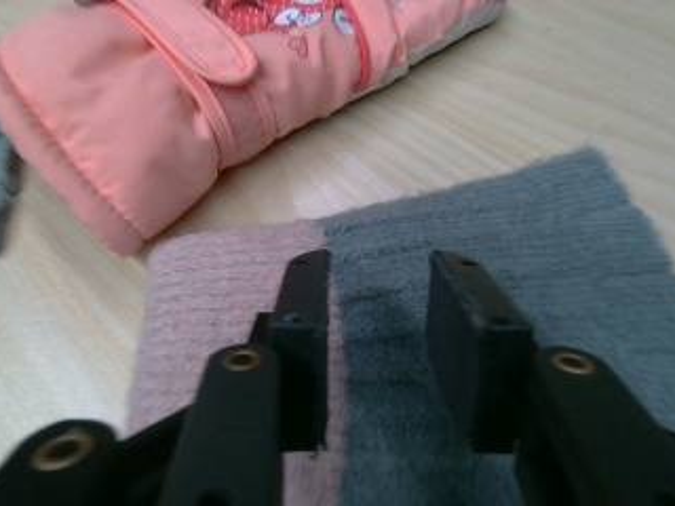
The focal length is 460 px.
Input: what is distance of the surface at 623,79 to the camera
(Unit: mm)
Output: 173 mm
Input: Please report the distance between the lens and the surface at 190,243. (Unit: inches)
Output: 6.0 in
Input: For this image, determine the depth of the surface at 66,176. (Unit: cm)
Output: 11.9 cm
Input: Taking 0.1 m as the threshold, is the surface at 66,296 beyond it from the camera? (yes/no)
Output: yes
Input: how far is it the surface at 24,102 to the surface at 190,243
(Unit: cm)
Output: 5.9 cm
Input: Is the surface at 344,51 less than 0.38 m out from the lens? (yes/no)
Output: yes
